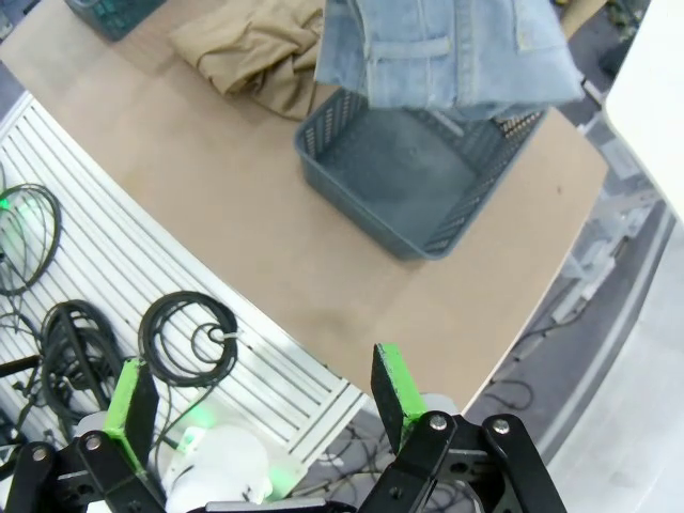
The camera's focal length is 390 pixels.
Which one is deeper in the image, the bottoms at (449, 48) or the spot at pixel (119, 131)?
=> the spot at pixel (119, 131)
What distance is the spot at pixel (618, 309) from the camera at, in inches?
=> roughly 60.1 in
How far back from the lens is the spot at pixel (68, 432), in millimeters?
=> roughly 603 mm
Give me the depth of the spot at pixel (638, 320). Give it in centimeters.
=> roughly 140.3 cm
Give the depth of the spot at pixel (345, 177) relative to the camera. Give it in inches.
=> roughly 22.1 in
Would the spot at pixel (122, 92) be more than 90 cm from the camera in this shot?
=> nope
